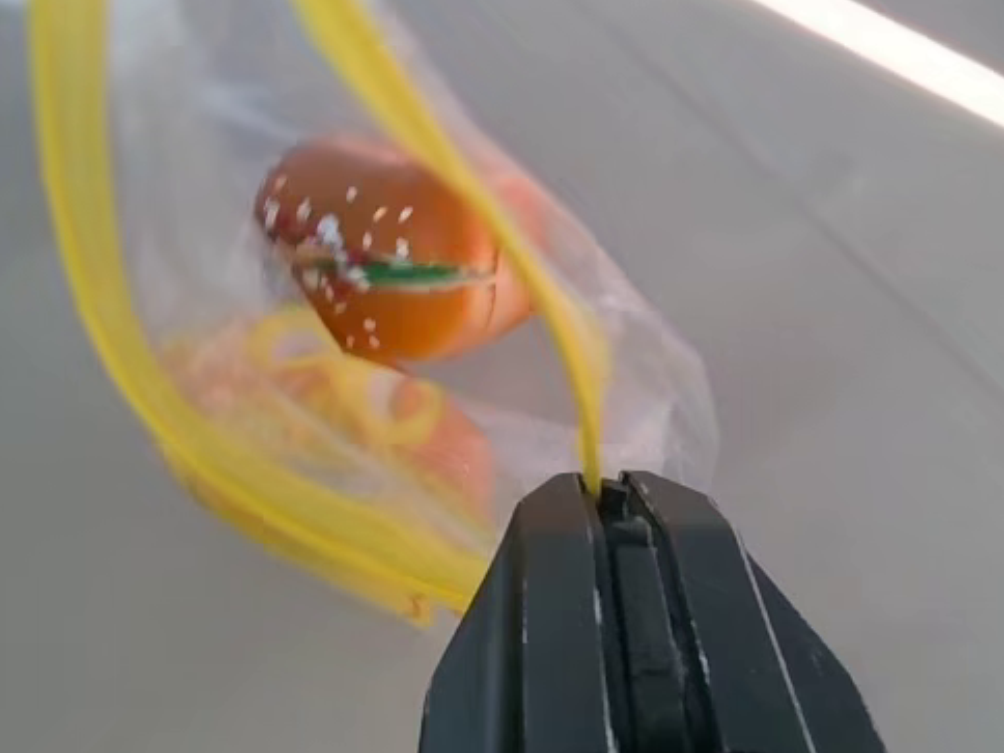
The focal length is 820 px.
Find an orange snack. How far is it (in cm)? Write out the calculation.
Position in the image: (401, 270)
Endpoints: (318, 141), (454, 354)
Size in the image = √((454 − 318)² + (354 − 141)²) = 253 px
Physical size ≈ 6.7 cm
Distance = focal length × physical size ÷ size in the image = 820 × 6.7 ÷ 253 = 21.7 cm
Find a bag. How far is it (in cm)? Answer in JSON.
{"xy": [332, 297], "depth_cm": 20.0}
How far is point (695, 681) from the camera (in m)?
0.062
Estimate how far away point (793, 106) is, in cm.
30.7
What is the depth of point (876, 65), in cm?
31.9
